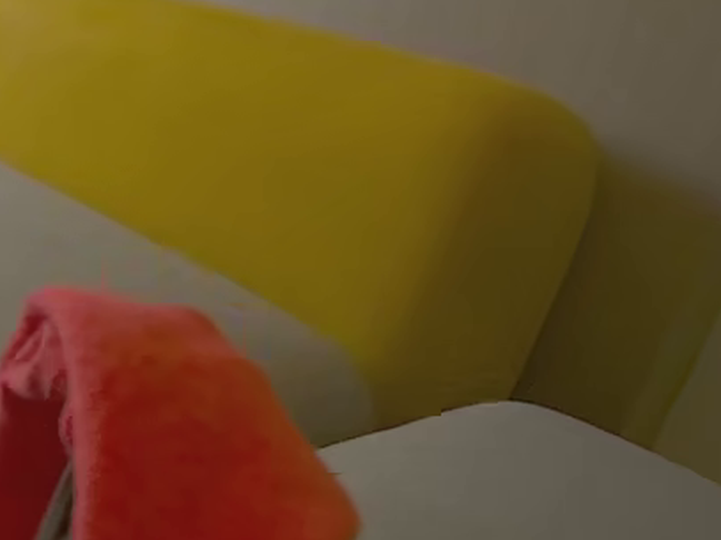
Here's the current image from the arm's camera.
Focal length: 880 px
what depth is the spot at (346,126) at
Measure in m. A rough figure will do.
The spot at (346,126) sits about 0.99 m away.
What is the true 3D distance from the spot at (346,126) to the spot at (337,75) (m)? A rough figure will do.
roughly 0.07 m
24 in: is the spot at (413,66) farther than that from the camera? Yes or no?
Yes.
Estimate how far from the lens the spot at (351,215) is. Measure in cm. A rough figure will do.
Close to 98 cm.
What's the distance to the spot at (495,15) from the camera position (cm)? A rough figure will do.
It's 121 cm away.
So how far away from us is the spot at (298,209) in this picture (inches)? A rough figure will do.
Roughly 40 in from the viewpoint.
